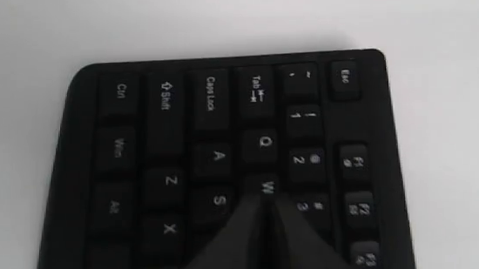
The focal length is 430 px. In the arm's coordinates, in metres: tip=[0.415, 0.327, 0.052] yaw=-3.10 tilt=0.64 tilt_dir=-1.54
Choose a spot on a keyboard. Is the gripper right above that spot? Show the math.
Keyboard: pixel (165, 141)
Going straight down, the gripper lands at: (259, 248)
Offset right in the picture ~ -0.039 m
Offset up in the picture ~ 0.041 m
Picture right, in the arm's axes = (cos(yaw), sin(yaw)) = (cos(-3.10), sin(-3.10)) = (-0.999, -0.042)
Picture up, in the arm's axes = (-sin(yaw), cos(yaw)) = (0.042, -0.999)
Move = offset right * picture right + offset up * picture up = -0.039 * (-0.999, -0.042) + 0.041 * (0.042, -0.999) = (0.041, -0.039) m
Target = tip + move = (0.415, 0.327) + (0.041, -0.039) = (0.456, 0.288) m
Distance to move = sqrt(0.041**2 + (-0.039)**2) = 0.057 m
Lined up (within 0.02 m)? 0.057 >= 0.02, so no
